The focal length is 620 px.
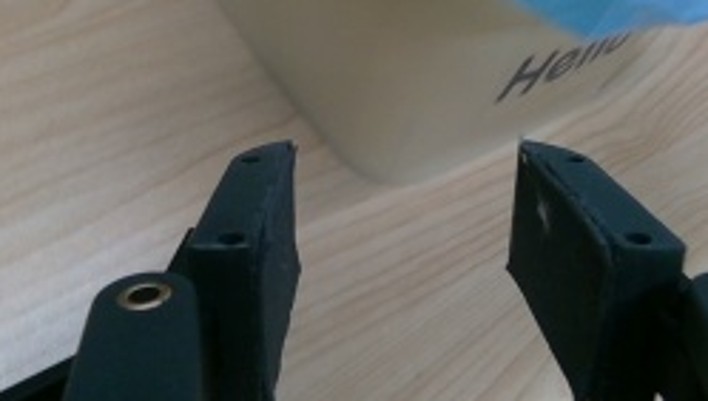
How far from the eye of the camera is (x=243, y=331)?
77 mm

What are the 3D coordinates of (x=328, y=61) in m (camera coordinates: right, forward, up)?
(-0.008, 0.197, 0.045)

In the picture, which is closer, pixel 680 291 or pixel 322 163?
pixel 680 291

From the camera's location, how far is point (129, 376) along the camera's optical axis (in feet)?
0.190

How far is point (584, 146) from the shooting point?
253mm

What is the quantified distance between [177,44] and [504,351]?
16.3 cm

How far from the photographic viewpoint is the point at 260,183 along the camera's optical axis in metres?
0.091

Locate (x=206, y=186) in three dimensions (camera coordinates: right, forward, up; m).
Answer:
(-0.049, 0.204, 0.005)

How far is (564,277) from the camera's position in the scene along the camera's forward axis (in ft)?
0.283

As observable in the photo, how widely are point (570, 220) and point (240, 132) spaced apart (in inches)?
6.09

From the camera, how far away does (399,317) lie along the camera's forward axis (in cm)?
19.4

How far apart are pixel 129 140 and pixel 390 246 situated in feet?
0.312

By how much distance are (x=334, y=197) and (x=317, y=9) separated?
63 millimetres

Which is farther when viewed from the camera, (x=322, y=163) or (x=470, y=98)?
(x=322, y=163)

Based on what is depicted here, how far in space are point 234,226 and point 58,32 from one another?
0.620 ft

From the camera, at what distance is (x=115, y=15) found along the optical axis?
23.7 cm

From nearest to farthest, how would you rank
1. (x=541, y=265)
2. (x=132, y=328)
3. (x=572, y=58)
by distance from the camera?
(x=132, y=328), (x=541, y=265), (x=572, y=58)

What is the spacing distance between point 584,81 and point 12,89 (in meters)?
0.210

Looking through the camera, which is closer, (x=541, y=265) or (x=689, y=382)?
(x=689, y=382)

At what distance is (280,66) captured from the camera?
0.227 m

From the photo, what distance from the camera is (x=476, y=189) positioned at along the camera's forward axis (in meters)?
0.228

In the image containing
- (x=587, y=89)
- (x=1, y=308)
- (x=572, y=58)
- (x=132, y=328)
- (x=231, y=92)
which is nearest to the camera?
(x=132, y=328)

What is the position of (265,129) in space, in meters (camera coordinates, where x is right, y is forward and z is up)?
(-0.032, 0.223, 0.026)
